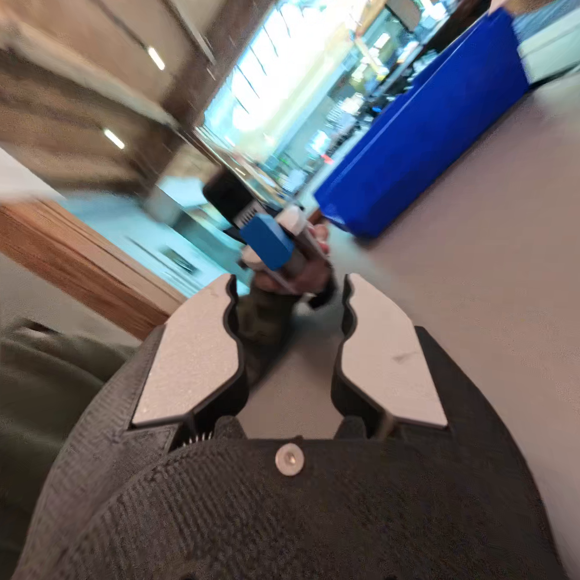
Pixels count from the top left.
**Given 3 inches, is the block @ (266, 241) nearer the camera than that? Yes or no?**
No.

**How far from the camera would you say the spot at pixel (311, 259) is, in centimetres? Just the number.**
26.8

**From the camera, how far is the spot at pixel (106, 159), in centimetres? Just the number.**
410.9

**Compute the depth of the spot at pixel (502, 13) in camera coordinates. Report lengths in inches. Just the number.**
10.7

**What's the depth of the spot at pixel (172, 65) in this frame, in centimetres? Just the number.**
388.3

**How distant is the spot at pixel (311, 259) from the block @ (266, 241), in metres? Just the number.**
0.138

